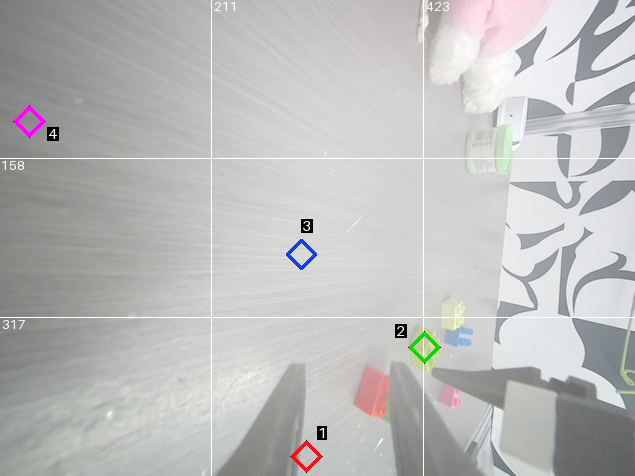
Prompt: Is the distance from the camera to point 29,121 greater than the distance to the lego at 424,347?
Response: no

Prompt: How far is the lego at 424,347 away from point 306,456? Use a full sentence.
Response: The estimated distance from point 306,456 to the lego at 424,347 is 15.9 cm.

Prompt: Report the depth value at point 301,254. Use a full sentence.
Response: The camera is separated from point 301,254 by 17.1 cm.

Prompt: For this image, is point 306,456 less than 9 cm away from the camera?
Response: no

